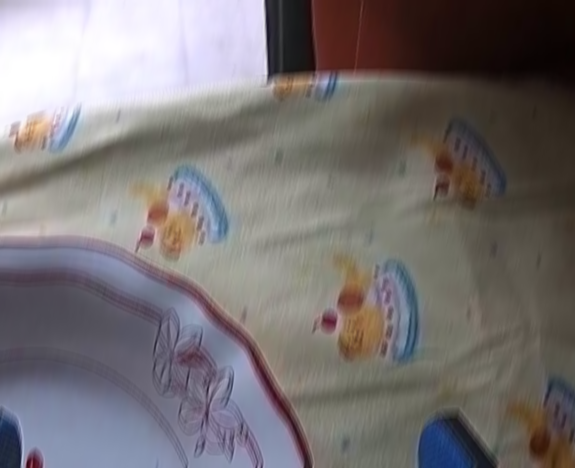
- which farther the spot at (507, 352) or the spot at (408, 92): the spot at (408, 92)
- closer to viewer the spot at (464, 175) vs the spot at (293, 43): the spot at (464, 175)
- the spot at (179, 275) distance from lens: 7.7 inches
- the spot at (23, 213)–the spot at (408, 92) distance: 6.8 inches
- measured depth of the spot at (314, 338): 7.2 inches
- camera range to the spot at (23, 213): 8.2 inches
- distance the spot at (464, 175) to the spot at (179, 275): 4.8 inches
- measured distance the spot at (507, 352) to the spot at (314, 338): 2.8 inches
